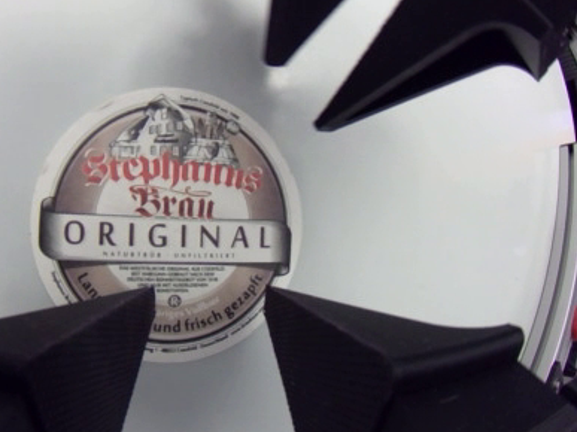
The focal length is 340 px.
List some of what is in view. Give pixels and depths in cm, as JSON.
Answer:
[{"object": "coaster", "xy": [163, 224], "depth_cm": 11.1}]

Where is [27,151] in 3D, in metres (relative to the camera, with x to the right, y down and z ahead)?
(-0.087, -0.022, 0.089)

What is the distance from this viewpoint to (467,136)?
0.205 meters

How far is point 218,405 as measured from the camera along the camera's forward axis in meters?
0.117

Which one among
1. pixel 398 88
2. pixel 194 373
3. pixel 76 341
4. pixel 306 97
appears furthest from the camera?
pixel 306 97

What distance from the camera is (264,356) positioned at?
0.416ft

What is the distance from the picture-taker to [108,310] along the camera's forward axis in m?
0.080

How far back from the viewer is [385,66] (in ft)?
0.263

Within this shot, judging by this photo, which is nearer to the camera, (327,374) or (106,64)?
(327,374)

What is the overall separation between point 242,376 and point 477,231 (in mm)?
174

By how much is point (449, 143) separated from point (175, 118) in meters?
0.163

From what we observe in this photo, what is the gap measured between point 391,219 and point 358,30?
3.97 inches

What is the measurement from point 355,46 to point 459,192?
0.107m

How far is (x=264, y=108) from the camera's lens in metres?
0.132

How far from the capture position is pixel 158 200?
0.362 feet

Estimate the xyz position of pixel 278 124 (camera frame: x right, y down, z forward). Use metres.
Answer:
(-0.003, -0.037, 0.134)

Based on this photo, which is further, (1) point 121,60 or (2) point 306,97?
(2) point 306,97

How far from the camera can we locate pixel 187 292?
0.113 metres
